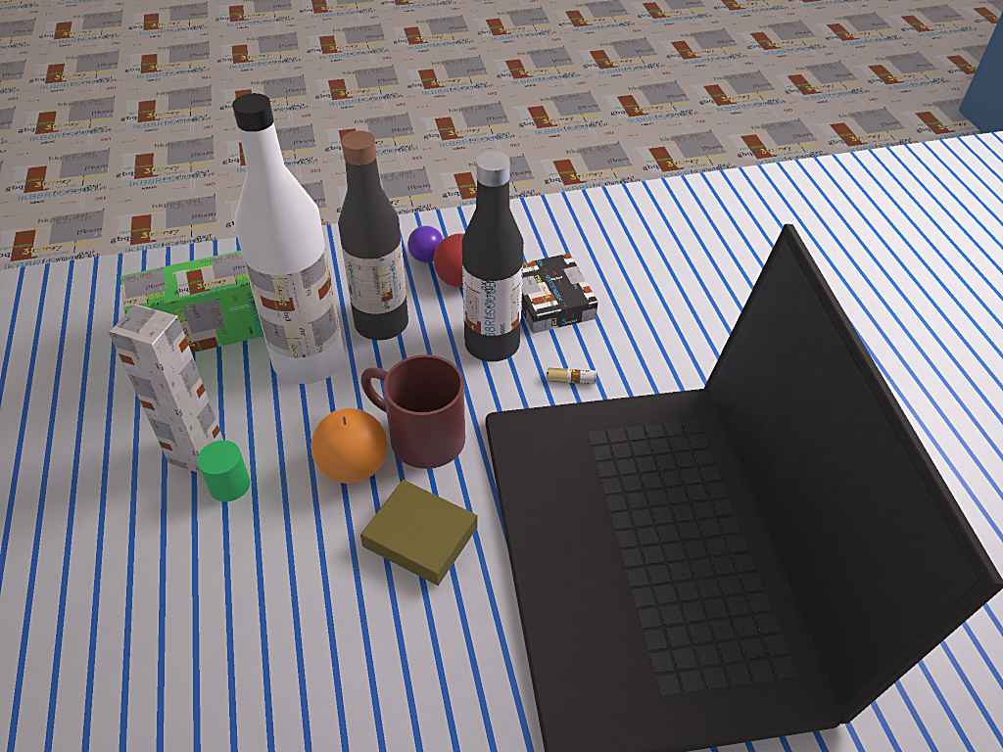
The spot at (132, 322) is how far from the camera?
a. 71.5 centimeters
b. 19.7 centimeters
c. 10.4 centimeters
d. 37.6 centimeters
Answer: a
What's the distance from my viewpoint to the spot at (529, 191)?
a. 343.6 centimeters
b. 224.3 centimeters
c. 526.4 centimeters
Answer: b
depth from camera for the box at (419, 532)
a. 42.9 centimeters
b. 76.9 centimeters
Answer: b
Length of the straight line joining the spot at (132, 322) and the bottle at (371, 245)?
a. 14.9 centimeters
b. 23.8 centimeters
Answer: b
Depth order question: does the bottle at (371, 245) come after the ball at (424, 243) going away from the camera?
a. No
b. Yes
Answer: a
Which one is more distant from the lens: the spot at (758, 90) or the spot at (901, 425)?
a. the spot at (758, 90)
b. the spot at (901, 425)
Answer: a
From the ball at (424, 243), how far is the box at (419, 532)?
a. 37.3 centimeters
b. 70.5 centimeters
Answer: a
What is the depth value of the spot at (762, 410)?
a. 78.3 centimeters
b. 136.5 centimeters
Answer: a
